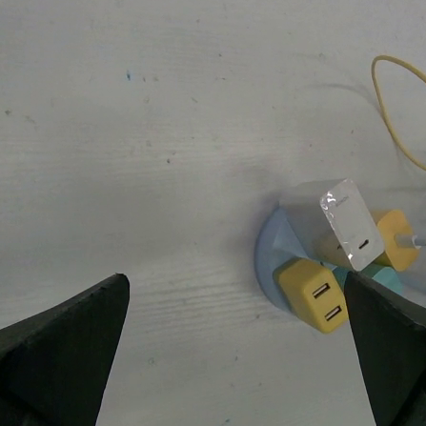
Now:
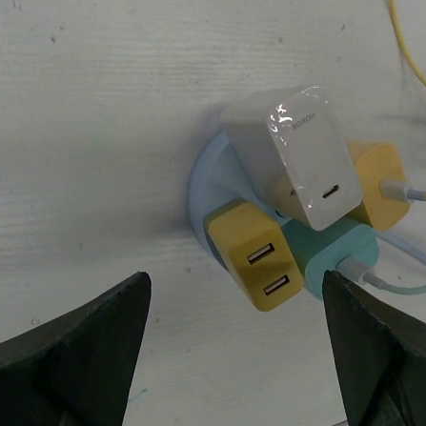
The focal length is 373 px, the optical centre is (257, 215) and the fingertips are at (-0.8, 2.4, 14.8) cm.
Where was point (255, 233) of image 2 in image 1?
[316, 276]
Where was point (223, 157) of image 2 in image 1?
[282, 229]
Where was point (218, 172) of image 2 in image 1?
[279, 240]
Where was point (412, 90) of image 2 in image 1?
[407, 169]
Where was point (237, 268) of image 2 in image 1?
[306, 302]
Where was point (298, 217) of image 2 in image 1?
[342, 264]
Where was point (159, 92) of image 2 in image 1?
[233, 188]
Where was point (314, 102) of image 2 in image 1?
[348, 188]
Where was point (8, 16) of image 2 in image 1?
[143, 151]
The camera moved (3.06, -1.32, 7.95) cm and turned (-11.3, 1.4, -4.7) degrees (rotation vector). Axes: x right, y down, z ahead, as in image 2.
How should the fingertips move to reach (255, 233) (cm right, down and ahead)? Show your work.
Match in image 1: (316, 276)
Lens distortion: small
With the camera's turn undone = (316, 276) rotated by (11.3, -1.4, 4.7) degrees = (304, 206)
Shift in x = 304 - 255 = 49 px
Pixels from centre = 304 - 257 = 47 px
Depth = (focal length × move right - pixels from centre × move ahead) / shift = (373 × 3.06 - 47 × 7.95) / 49 = (1141.38 - 373.65) / 49 = 767.73 / 49 = 15.7 cm
Right of the camera = (x - centre x) × depth / focal length = (255 - 257) × 15.7 / 373 = -0.1 cm
Down from the camera = (y - centre y) × depth / focal length = (233 - 215) × 15.7 / 373 = 0.8 cm
Offset = (right, down, depth) - fingertips = (-0.1, 0.8, 15.7) - (-0.8, 2.4, 14.8) = (0.7, -1.6, 0.9) cm
If I closed now, would that point be between the fingertips? no
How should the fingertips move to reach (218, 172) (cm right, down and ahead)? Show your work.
Match in image 1: (279, 240)
Lens distortion: small
With the camera's turn undone = (279, 240) rotated by (11.3, -1.4, 4.7) degrees = (271, 168)
Shift in x = 271 - 218 = 53 px
Pixels from centre = 271 - 257 = 14 px
Depth = (focal length × move right - pixels from centre × move ahead) / shift = (373 × 3.06 - 14 × 7.95) / 53 = (1141.38 - 111.3) / 53 = 1030.08 / 53 = 19.4 cm
Right of the camera = (x - centre x) × depth / focal length = (218 - 257) × 19.4 / 373 = -2.0 cm
Down from the camera = (y - centre y) × depth / focal length = (172 - 215) × 19.4 / 373 = -2.2 cm
Offset = (right, down, depth) - fingertips = (-2.0, -2.2, 19.4) - (-0.8, 2.4, 14.8) = (-1.2, -4.6, 4.6) cm
If I closed now, would that point be between the fingertips? no
